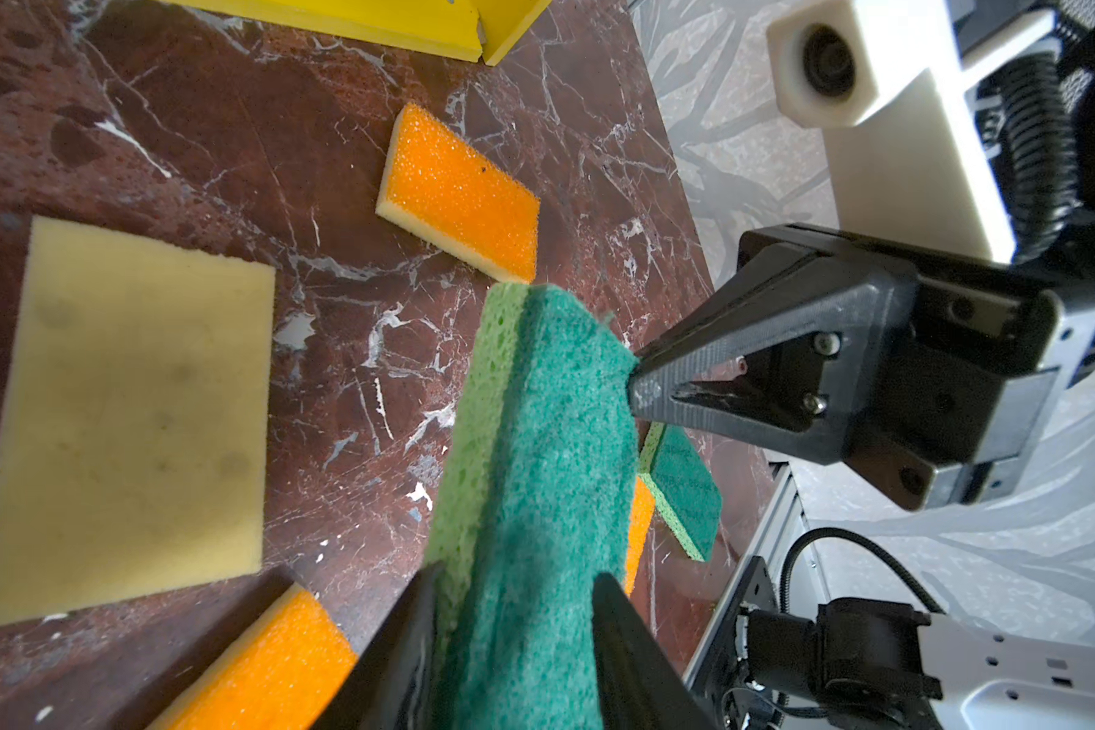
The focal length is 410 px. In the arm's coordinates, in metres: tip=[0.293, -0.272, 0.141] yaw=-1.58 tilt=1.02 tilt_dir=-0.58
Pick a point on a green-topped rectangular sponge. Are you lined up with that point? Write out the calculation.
Green-topped rectangular sponge: pixel (530, 517)
Spot straight below the gripper: (511, 600)
Offset right in the picture ~ 0.005 m
Offset up in the picture ~ 0.016 m
Picture right, in the arm's axes = (cos(yaw), sin(yaw)) = (cos(-1.58), sin(-1.58)) = (-0.009, -1.000)
Picture up, in the arm's axes = (-sin(yaw), cos(yaw)) = (1.000, -0.009)
Move = offset right * picture right + offset up * picture up = 0.005 * (-0.009, -1.000) + 0.016 * (1.000, -0.009) = (0.016, -0.005) m
Goal = tip + move = (0.293, -0.272) + (0.016, -0.005) = (0.309, -0.277) m
Length of the move = sqrt(0.016**2 + (-0.005)**2) = 0.017 m
Lined up (within 0.02 m)? 0.017 < 0.02, so yes
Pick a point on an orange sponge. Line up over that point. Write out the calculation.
Orange sponge: pixel (445, 193)
Spot straight below the gripper: (511, 600)
Offset right in the picture ~ 0.041 m, after correcting for the viewing angle (in raw pixels, the point is left of the landing spot)
Offset up in the picture ~ 0.195 m
Picture right, in the arm's axes = (cos(yaw), sin(yaw)) = (cos(-1.58), sin(-1.58)) = (-0.009, -1.000)
Picture up, in the arm's axes = (-sin(yaw), cos(yaw)) = (1.000, -0.009)
Move = offset right * picture right + offset up * picture up = 0.041 * (-0.009, -1.000) + 0.195 * (1.000, -0.009) = (0.195, -0.043) m
Goal = tip + move = (0.293, -0.272) + (0.195, -0.043) = (0.488, -0.315) m
Length of the move = sqrt(0.195**2 + (-0.043)**2) = 0.200 m
Already lined up (within 0.02 m)? 0.200 >= 0.02, so no
